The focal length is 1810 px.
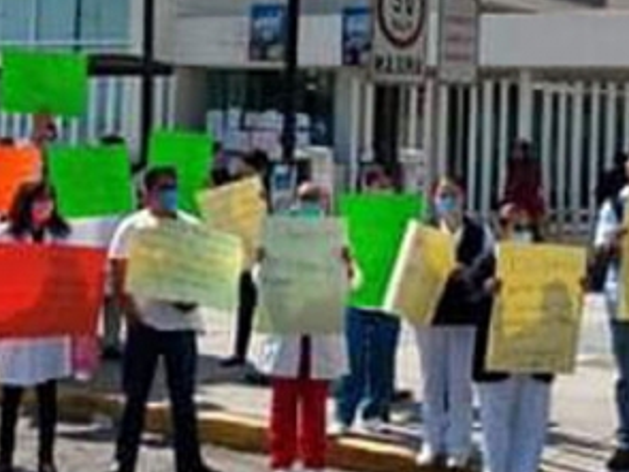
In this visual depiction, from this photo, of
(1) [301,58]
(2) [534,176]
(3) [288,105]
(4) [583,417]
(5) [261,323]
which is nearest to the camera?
(5) [261,323]

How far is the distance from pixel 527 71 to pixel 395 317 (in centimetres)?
1443

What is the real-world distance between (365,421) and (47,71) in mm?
4942

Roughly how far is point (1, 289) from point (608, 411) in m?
4.77

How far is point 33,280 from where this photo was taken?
34.0ft

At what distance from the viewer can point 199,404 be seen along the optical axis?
1267cm

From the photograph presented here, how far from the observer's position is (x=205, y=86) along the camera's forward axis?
30.2 m

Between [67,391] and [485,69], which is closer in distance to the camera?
[67,391]

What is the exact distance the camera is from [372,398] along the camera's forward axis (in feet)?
39.3

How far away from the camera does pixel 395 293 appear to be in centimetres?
1040

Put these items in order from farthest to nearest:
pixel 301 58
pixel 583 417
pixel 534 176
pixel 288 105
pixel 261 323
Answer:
pixel 301 58 → pixel 534 176 → pixel 288 105 → pixel 583 417 → pixel 261 323

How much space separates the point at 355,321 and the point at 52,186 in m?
2.34

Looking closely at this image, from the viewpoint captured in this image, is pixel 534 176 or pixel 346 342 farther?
pixel 534 176

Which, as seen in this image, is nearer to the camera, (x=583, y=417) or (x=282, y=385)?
(x=282, y=385)

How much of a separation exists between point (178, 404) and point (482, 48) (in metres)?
15.5

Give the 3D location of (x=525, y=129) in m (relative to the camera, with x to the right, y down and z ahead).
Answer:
(2.93, -1.48, 25.38)

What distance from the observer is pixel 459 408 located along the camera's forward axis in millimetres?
10673

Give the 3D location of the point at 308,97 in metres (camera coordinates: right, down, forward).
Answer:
(-0.10, -2.23, 29.15)

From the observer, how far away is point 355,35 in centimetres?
2256

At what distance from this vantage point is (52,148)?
510 inches

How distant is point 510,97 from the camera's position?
26106 mm

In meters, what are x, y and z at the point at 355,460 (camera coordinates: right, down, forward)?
(0.24, 1.37, 11.18)

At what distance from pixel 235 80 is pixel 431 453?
19.9 m
